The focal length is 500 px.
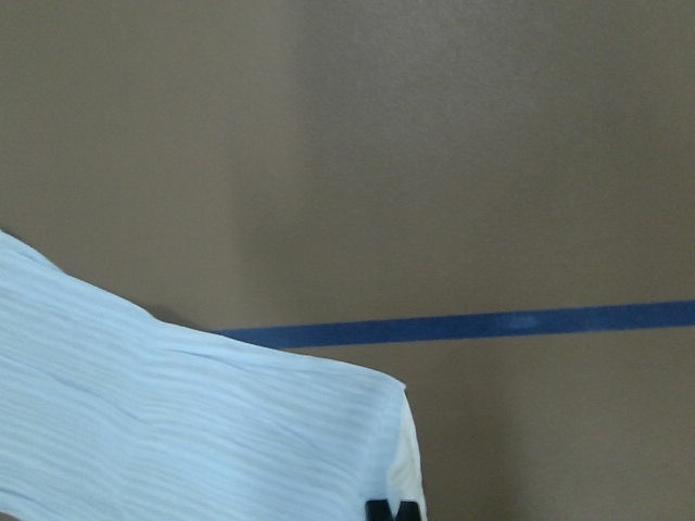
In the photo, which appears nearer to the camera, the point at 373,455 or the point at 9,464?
the point at 373,455

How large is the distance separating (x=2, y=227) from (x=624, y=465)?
29.6cm

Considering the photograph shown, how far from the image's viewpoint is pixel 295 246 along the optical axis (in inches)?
8.53

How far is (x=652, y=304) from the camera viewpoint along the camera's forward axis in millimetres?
193

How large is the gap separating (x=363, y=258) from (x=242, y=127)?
77 millimetres

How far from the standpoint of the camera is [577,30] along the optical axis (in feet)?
0.631

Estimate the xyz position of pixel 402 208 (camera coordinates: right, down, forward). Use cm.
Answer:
(2.2, -2.1, 20.8)

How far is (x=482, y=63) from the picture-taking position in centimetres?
19.9

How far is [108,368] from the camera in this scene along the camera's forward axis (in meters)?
0.232

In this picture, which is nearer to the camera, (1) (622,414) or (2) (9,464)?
(1) (622,414)

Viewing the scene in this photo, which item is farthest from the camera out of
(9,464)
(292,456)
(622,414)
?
(9,464)

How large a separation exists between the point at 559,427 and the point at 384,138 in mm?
137

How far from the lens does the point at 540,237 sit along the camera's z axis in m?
0.199

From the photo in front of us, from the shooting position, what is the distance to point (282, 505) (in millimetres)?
220

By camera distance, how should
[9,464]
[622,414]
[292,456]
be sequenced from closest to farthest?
[622,414] < [292,456] < [9,464]

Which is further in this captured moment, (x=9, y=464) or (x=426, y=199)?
(x=9, y=464)

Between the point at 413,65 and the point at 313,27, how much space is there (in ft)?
0.149

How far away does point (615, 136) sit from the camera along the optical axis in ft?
0.631

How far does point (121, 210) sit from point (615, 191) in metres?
0.210

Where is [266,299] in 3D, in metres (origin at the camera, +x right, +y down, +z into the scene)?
(-0.036, 0.018, 0.220)

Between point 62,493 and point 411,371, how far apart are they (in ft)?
0.574

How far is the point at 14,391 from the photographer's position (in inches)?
9.43

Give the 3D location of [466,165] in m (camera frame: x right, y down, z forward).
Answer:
(0.047, -0.038, 0.202)
